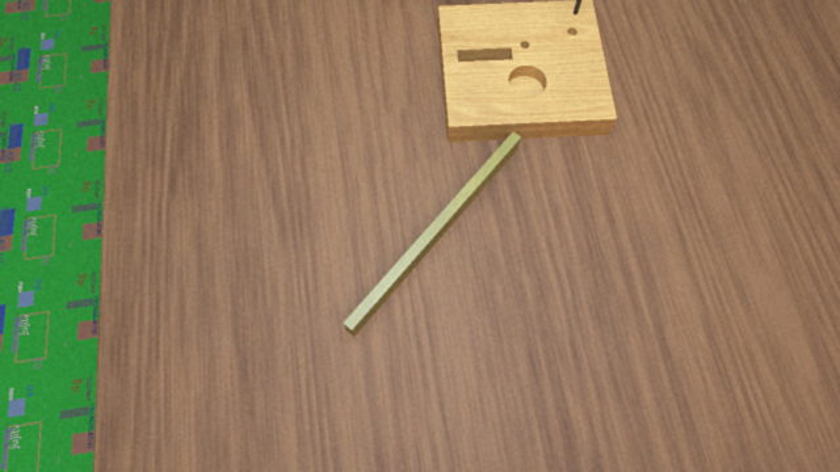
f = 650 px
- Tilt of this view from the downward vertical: 23°
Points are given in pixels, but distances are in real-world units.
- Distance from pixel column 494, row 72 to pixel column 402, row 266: 223 mm
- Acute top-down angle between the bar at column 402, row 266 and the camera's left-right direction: 51°
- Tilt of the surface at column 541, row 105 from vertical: 90°
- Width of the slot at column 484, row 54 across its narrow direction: 15 mm
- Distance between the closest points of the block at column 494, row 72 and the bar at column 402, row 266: 6 mm
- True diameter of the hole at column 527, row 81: 38 mm
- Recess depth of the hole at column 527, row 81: 17 mm
